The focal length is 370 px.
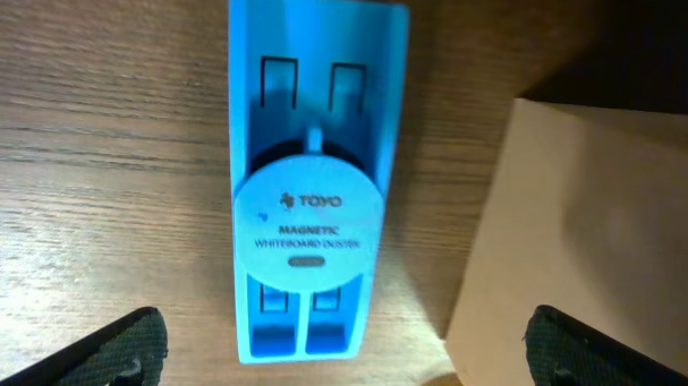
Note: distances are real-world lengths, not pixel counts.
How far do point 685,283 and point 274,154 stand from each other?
11.2cm

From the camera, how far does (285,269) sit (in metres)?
0.128

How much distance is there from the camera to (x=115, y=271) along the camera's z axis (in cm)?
14.9

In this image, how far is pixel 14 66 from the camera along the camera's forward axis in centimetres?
11.4

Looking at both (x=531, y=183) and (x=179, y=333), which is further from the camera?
(x=179, y=333)

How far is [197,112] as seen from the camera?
0.418 feet

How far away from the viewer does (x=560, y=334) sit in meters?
0.080

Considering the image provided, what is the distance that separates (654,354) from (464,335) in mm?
95

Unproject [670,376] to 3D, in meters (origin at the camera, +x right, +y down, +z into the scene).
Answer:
(0.054, 0.030, 0.059)

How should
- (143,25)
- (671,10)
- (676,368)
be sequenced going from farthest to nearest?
(671,10)
(143,25)
(676,368)

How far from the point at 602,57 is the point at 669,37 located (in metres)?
0.028

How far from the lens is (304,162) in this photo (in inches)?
4.42

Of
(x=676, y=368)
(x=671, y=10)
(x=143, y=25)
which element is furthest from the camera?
(x=671, y=10)

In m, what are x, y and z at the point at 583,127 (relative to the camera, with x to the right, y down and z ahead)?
(0.071, -0.020, 0.107)

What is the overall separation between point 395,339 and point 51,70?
17.9cm

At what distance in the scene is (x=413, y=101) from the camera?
5.37 inches

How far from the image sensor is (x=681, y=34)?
139 millimetres

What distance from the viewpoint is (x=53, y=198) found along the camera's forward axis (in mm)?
133

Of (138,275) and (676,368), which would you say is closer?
(676,368)

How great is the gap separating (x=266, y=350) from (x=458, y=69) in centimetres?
13.5

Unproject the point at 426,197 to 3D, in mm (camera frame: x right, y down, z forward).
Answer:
(35, 2, 155)

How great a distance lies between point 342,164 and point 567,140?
0.071 metres

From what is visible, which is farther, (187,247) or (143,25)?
(187,247)
